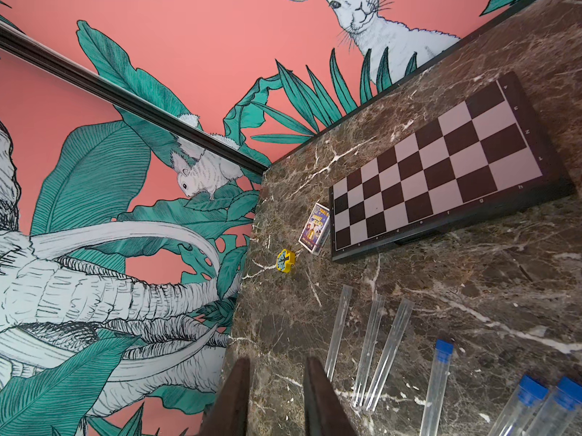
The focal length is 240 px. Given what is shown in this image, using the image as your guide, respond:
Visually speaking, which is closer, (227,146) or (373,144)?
(373,144)

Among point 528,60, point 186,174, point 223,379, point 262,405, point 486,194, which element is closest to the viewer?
point 486,194

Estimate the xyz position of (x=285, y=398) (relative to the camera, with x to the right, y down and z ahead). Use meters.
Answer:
(-0.011, 0.318, 0.453)

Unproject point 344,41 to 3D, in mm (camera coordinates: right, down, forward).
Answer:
(94, -294, 451)

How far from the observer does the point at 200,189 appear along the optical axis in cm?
76.6

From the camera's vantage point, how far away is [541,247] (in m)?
0.252

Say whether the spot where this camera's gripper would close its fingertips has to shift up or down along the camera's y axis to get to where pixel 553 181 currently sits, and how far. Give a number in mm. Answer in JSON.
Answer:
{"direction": "up", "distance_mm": 83}

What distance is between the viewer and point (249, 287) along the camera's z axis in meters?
0.690

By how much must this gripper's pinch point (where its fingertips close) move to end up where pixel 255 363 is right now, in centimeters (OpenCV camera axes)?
(-8.0, 26.7, 46.7)

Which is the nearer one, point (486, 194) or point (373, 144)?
point (486, 194)

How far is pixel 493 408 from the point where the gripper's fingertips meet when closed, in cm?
27.2

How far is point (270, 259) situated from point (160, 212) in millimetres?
344

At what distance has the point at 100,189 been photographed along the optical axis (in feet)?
1.987

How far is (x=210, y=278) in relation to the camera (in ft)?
2.441

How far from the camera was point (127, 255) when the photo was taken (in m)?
0.620

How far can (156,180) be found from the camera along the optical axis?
0.693m

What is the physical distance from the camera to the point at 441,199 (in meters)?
0.312

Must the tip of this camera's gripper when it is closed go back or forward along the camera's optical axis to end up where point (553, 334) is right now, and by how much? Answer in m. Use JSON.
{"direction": "forward", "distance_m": 0.134}

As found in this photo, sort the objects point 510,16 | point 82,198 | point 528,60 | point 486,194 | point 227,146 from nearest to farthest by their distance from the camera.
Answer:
1. point 486,194
2. point 528,60
3. point 510,16
4. point 82,198
5. point 227,146

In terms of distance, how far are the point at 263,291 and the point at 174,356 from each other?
1.024ft

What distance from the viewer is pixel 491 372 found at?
25.0 centimetres

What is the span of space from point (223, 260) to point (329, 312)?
1.466 ft

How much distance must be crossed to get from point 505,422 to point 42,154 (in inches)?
35.66

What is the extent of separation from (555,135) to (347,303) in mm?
307

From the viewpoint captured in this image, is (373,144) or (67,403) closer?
(373,144)

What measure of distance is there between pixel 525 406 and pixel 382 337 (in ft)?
0.472

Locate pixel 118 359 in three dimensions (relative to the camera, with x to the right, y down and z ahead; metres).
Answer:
(-0.433, 0.332, 0.577)
